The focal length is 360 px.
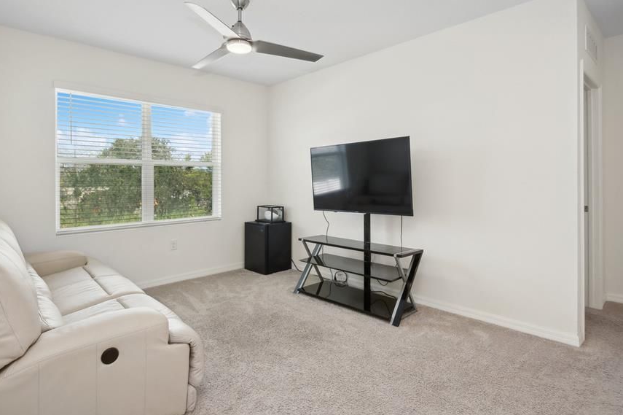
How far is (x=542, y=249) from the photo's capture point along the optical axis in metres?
2.69

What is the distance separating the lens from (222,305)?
11.0 ft

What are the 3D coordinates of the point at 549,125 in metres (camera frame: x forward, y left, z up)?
(2.62, -1.73, 0.60)

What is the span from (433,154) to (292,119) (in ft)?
6.64

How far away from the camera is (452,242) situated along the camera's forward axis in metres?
3.18

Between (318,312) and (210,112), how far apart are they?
2.74 metres

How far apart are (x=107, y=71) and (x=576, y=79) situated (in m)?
4.04

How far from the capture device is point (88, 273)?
9.34 ft

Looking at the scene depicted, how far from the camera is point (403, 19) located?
9.54ft

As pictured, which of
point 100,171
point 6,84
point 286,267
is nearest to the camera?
point 6,84

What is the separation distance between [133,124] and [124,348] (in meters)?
2.88

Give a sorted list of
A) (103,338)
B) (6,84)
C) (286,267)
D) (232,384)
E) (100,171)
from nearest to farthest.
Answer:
(103,338)
(232,384)
(6,84)
(100,171)
(286,267)

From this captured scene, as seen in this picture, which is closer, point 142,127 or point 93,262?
point 93,262

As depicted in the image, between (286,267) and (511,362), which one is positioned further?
(286,267)

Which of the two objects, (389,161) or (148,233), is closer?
(389,161)

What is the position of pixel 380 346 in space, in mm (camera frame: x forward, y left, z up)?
(2548, -485, -969)

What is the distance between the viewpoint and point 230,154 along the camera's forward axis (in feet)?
15.1

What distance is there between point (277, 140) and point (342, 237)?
5.45 feet

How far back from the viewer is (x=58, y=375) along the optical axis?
1436 mm

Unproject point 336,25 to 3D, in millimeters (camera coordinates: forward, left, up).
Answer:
(3005, -207, 1533)

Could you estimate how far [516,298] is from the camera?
2826 mm

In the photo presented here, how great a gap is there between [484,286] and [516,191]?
0.82m

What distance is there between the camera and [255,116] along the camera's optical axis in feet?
15.9
